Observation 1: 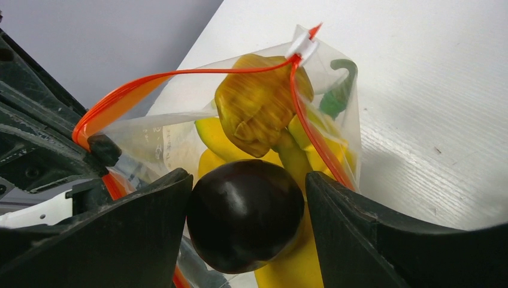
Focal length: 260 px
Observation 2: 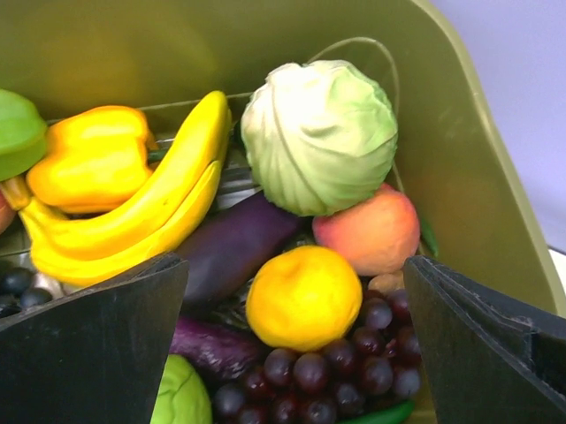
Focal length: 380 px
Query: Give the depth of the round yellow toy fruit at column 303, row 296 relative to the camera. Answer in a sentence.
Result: From the lens, the round yellow toy fruit at column 303, row 296 is about 228 millimetres away.
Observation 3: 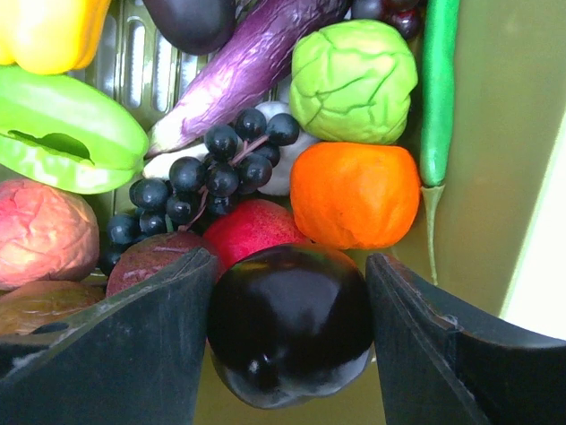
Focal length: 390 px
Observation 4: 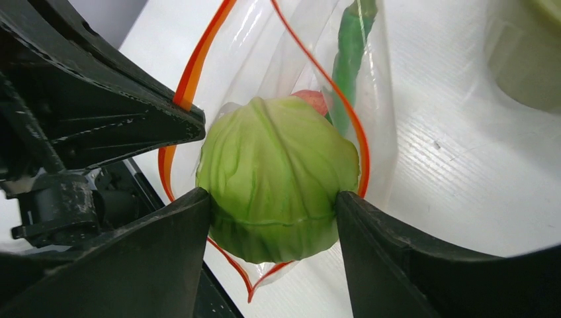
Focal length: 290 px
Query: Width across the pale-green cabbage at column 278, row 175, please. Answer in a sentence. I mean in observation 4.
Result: The pale-green cabbage at column 278, row 175 measures 77 millimetres across.
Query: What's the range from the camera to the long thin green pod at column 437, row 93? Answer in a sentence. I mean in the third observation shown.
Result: The long thin green pod at column 437, row 93 has a depth from the camera of 194 millimetres.
